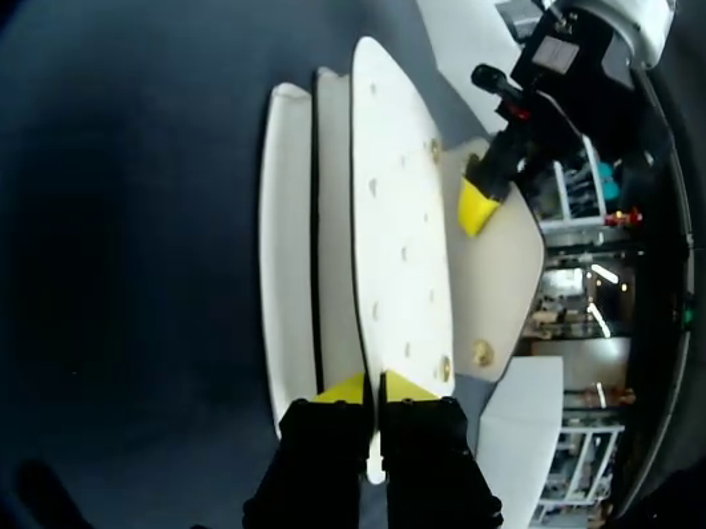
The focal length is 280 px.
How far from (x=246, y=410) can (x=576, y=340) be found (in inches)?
174.02

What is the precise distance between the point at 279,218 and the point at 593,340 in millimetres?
4429

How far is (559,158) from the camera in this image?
0.146 m

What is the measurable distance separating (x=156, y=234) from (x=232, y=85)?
0.279ft

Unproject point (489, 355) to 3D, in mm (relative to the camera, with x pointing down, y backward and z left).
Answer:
(67, -183, -100)

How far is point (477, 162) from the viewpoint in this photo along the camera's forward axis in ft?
0.572

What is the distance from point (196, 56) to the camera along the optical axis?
97 millimetres

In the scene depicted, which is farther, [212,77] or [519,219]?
[519,219]

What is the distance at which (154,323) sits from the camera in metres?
0.088

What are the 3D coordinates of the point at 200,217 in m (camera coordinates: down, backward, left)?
(-0.020, -0.106, 0.065)

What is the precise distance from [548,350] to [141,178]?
4.541m

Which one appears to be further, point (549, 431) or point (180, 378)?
point (549, 431)

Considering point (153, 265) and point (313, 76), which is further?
point (313, 76)

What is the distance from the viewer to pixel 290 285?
0.438 feet

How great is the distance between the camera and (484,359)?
186mm

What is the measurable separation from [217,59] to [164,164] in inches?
2.66

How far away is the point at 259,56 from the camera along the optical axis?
12.7 cm

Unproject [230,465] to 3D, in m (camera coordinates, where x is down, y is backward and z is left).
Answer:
(0.094, -0.099, 0.060)

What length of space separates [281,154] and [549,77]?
0.175 meters

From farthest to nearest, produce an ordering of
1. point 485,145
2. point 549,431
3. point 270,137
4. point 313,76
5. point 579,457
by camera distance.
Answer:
1. point 579,457
2. point 549,431
3. point 485,145
4. point 313,76
5. point 270,137

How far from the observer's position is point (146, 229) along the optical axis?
0.288ft

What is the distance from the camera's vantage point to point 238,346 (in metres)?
0.116

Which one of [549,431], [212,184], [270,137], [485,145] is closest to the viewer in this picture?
[212,184]
